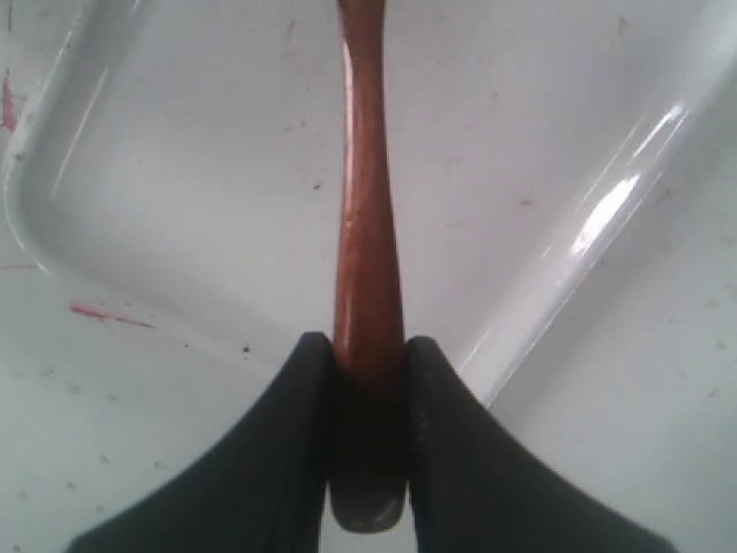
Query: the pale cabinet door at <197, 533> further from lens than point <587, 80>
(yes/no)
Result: This photo doesn't show any pale cabinet door.
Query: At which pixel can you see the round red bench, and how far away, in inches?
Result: I don't see a round red bench.
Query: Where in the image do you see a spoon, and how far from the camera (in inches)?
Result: <366, 207>, 4.5 inches
